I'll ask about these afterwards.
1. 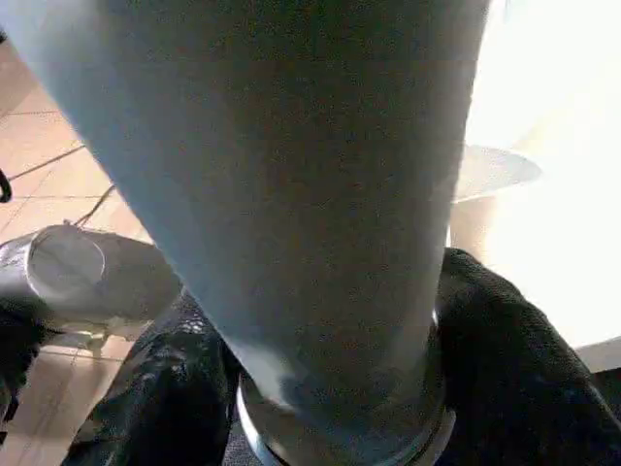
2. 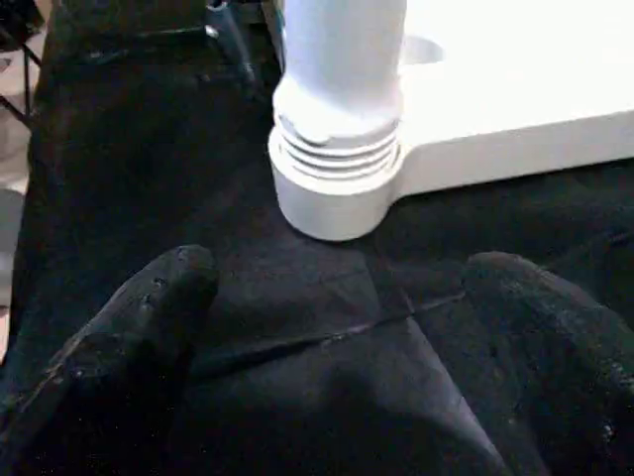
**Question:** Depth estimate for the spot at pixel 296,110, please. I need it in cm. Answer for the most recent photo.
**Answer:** 11.3 cm.

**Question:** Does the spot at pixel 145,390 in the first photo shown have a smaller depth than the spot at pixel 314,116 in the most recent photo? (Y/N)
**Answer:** Y.

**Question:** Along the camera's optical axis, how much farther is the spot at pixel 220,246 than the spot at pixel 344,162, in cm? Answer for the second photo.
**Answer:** 5.6 cm.

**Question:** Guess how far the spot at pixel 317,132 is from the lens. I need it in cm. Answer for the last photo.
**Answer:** 11.3 cm.

